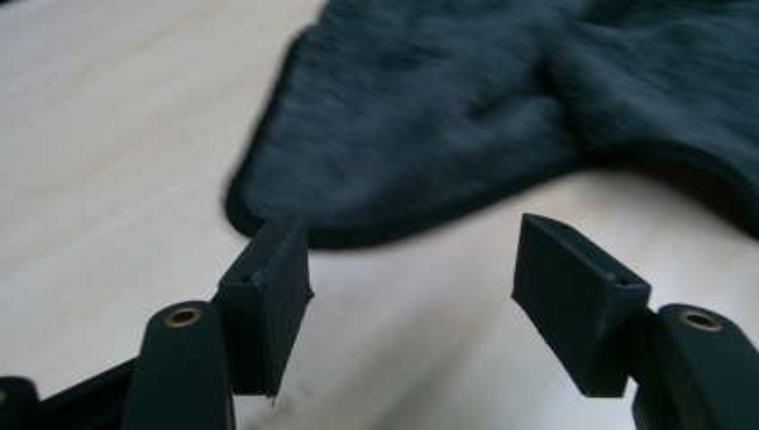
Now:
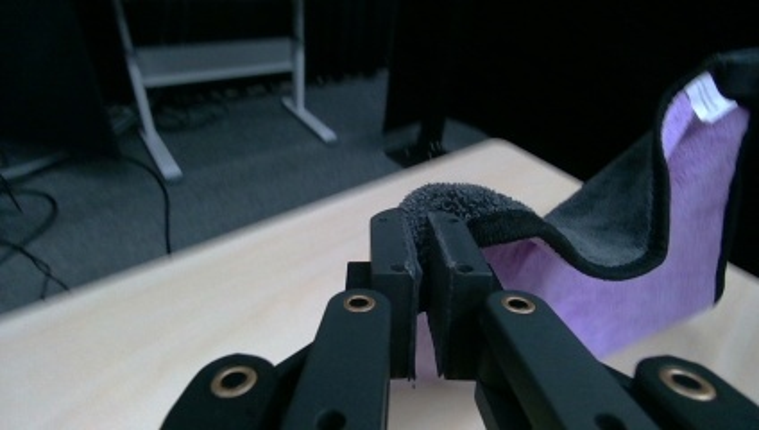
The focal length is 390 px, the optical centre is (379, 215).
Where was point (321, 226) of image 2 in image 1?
out of view
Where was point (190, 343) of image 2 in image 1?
[103, 40]
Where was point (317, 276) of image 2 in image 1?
out of view
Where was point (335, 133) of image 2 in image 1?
out of view
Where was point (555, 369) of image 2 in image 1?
on the gripper
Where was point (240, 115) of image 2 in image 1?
out of view
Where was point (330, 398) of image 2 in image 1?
on the gripper
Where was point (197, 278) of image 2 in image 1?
out of view
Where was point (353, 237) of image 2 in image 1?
out of view
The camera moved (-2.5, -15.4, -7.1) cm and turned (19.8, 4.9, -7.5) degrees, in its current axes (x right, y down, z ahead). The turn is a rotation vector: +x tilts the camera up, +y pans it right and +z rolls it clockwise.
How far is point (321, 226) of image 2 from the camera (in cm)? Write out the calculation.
In image 1: out of view, so can't triangulate
Estimated depth ≈ 45.5 cm
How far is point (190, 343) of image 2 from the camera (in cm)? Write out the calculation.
In image 1: (103, 40)
Lens distortion: small
With the camera's turn undone = (103, 40) rotated by (-19.8, -4.9, 7.5) degrees = (98, 145)
Shift in y = 145 - 343 = -198 px
Pixels from centre = 145 - 215 = -70 px
Depth = (focal length × move down - pixels from centre × move ahead) / shift = (390 × (-15.4) - (-70) × (-7.1)) / (-198) = (-6006 - 497) / (-198) = -6503 / (-198) = 32.8 cm
